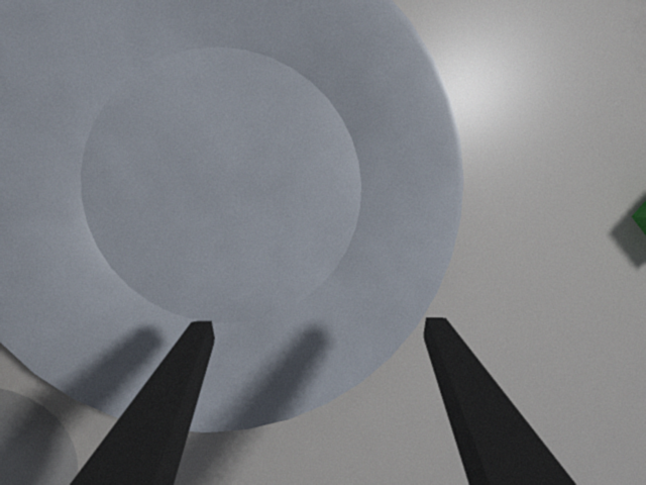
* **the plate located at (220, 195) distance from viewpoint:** 7 inches
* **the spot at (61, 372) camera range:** 6 inches
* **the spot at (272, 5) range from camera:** 6 inches
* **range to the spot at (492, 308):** 8 inches
